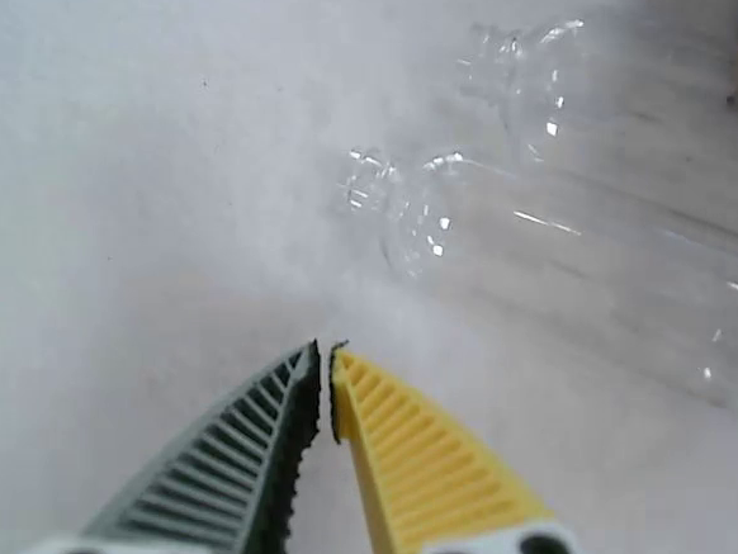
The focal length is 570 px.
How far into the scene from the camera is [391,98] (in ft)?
0.595

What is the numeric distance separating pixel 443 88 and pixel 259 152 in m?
0.062

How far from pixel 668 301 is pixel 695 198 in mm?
29

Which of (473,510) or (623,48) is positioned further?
(623,48)

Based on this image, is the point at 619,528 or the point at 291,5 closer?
the point at 619,528

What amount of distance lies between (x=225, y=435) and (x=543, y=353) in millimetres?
87

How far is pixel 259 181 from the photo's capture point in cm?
18.4

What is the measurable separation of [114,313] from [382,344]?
88mm

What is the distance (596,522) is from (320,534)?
0.224ft

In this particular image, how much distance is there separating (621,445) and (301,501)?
8.3 centimetres

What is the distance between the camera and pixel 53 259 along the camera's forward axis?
0.639 ft

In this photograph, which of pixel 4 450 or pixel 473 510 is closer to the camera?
pixel 473 510

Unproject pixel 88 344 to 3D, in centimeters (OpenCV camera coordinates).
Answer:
(-8.9, 2.1, 18.3)

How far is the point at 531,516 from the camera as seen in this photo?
8.4cm

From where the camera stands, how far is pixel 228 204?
184 mm

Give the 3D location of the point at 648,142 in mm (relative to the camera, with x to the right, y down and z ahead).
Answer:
(77, -37, 159)

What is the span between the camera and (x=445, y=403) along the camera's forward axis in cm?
15.2

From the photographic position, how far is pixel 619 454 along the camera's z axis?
0.140 metres

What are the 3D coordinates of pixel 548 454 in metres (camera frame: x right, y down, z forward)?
(0.044, 0.044, 0.144)

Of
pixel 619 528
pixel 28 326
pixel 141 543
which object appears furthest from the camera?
pixel 28 326

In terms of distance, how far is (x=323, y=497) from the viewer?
0.153m

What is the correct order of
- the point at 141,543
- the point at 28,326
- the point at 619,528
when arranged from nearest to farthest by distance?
1. the point at 141,543
2. the point at 619,528
3. the point at 28,326

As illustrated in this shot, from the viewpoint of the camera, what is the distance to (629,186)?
0.515ft
